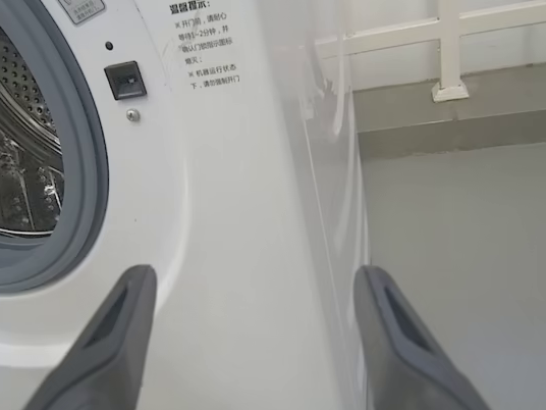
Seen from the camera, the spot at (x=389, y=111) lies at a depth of 1.01 metres.
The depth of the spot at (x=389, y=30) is 0.94 metres.
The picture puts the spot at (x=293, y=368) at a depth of 0.37 metres.
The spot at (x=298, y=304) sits 0.34 metres from the camera.
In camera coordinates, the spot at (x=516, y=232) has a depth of 0.79 metres.
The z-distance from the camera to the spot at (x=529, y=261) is 0.73 metres.
